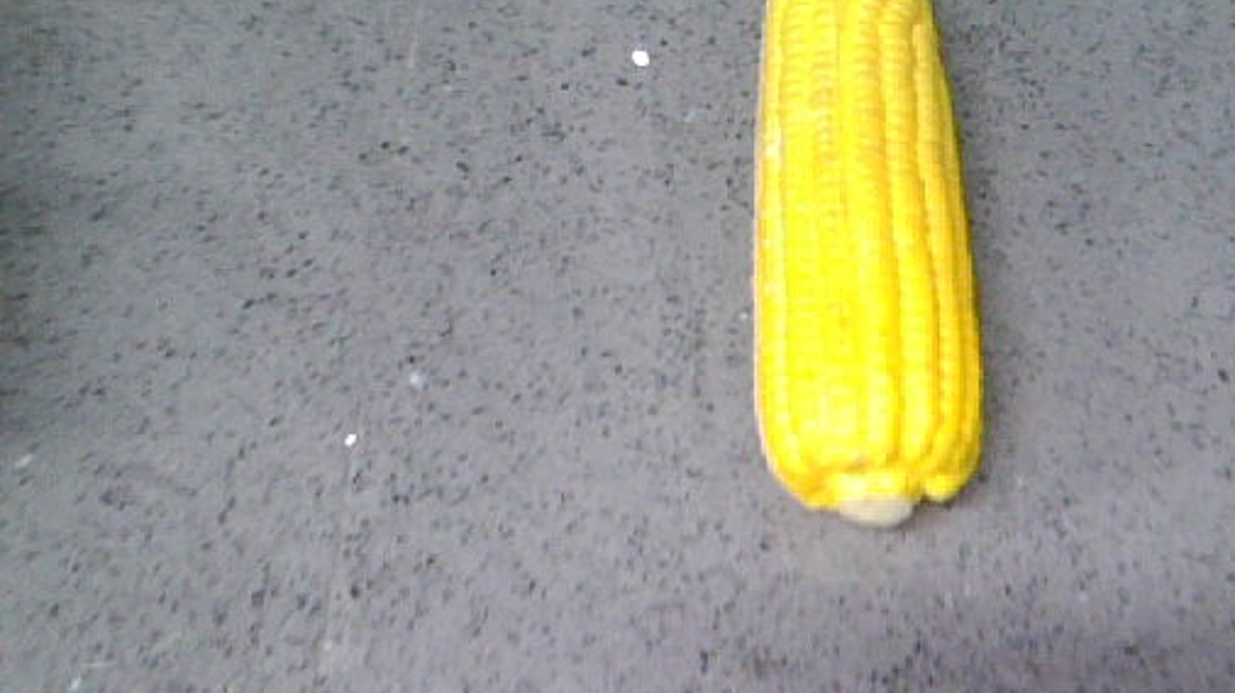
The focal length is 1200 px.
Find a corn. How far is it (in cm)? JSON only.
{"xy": [865, 284], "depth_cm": 26.3}
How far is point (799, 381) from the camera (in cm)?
25.9
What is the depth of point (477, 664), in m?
0.28
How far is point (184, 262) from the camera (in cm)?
31.4
